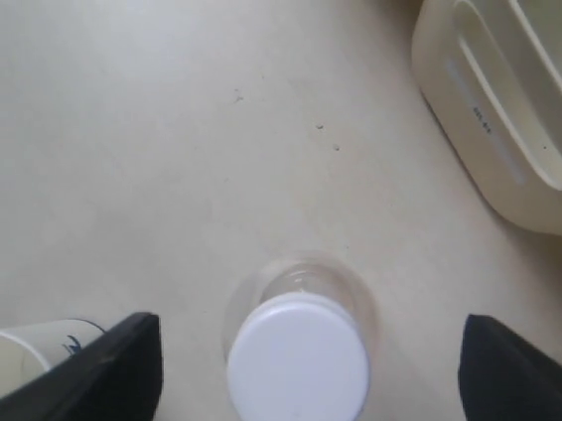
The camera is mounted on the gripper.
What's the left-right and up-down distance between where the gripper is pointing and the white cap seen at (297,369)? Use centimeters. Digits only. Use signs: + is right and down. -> -0.4, 1.1
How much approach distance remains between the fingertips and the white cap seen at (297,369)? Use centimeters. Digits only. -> 0.6
